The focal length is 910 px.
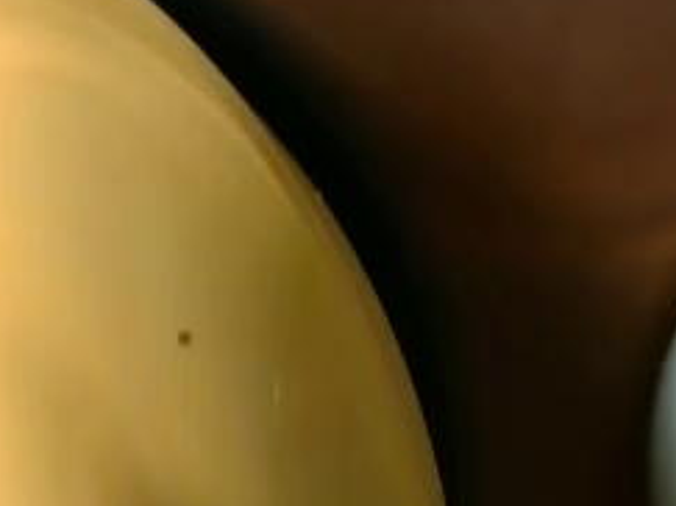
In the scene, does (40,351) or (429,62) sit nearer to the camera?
(40,351)

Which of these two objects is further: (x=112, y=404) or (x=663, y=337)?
(x=663, y=337)

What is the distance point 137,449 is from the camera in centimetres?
12.3

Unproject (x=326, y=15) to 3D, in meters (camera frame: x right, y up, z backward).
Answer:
(-0.002, 0.076, -0.301)

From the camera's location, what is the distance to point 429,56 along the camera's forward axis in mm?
302

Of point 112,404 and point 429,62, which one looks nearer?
point 112,404

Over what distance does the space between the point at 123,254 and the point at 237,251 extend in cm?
1.7

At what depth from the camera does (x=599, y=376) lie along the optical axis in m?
0.27

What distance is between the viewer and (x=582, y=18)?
32.1 cm

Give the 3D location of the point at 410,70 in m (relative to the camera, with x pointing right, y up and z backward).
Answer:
(0.025, 0.059, -0.299)

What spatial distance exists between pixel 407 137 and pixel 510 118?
0.04 metres

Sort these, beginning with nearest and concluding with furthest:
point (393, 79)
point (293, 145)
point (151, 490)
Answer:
point (151, 490) < point (293, 145) < point (393, 79)

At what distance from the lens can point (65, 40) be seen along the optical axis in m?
0.13

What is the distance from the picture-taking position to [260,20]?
296 millimetres

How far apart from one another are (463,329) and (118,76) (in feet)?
0.54

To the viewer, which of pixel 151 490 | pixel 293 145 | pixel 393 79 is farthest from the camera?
pixel 393 79

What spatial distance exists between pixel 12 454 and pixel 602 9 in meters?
0.27

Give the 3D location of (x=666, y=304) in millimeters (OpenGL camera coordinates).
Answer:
(108, -17, -285)

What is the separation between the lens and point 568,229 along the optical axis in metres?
0.29

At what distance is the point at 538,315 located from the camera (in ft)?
0.91

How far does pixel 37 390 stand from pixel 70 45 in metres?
0.05

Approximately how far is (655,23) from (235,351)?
26.2 cm

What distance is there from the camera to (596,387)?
0.888ft
